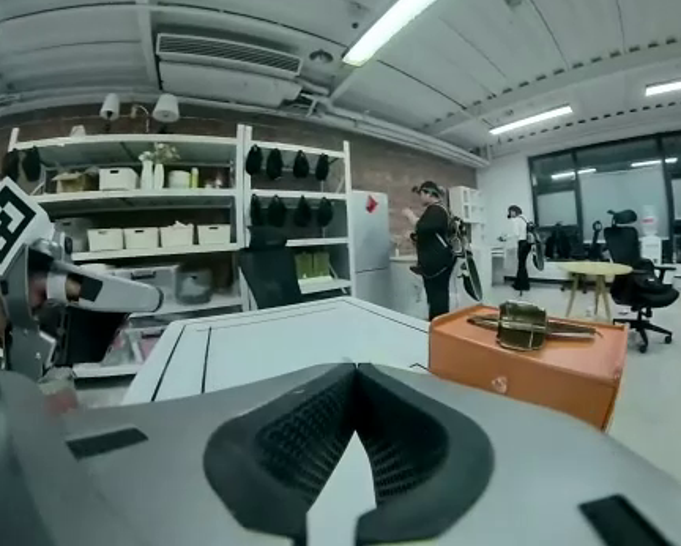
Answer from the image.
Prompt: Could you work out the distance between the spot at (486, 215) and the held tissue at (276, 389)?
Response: I can't find the held tissue in this picture.

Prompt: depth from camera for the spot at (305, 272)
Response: About 232 cm

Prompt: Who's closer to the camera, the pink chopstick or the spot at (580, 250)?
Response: There isn't a pink chopstick in this view.

